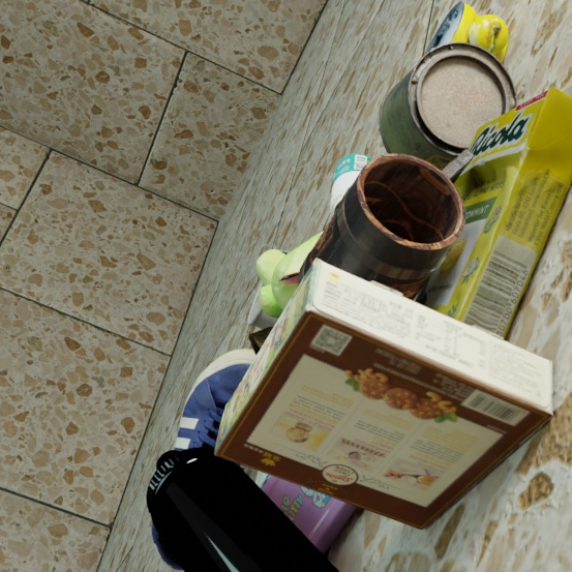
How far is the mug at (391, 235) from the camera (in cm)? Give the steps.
Opposite edges: (298, 281), (452, 182)
Actual span ≈ 12.4 cm
Span in the image = √((452 − 298)² + (281 − 182)²) = 183 px
Focal length ≈ 950 px
Depth = focal length × actual span / span in the image = 950 × 12.4 / 183 = 64.4 cm
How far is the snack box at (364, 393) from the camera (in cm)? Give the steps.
Opposite edges: (260, 348), (515, 450)
Actual span ≈ 15.6 cm
Span in the image = √((515 − 260)² + (450 − 348)²) = 275 px
Depth = focal length × actual span / span in the image = 950 × 15.6 / 275 = 53.9 cm
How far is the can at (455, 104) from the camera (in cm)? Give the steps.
Opposite edges: (387, 151), (494, 56)
Actual span ≈ 11.4 cm
Span in the image = √((494 − 387)² + (151 − 56)²) = 143 px
Depth = focal length × actual span / span in the image = 950 × 11.4 / 143 = 75.7 cm
